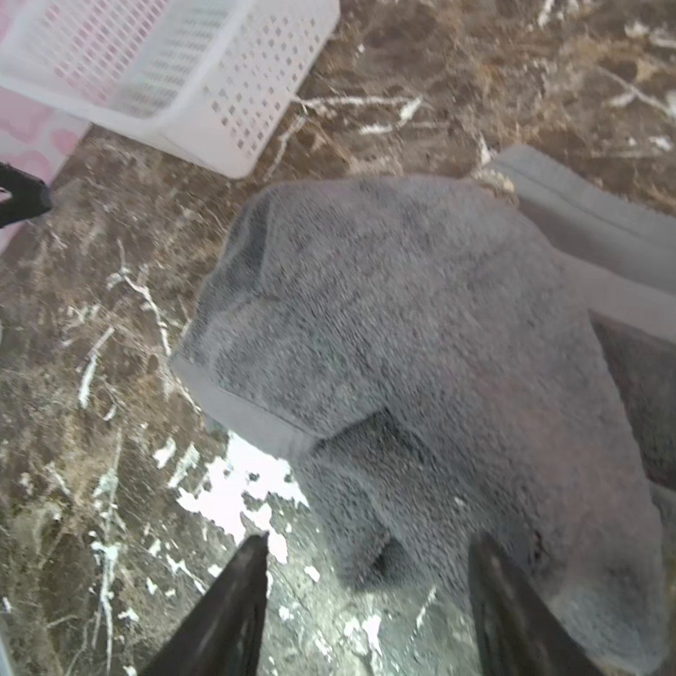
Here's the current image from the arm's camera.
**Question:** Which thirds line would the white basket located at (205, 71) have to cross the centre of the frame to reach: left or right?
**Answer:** right

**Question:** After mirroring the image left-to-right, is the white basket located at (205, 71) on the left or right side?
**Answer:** right

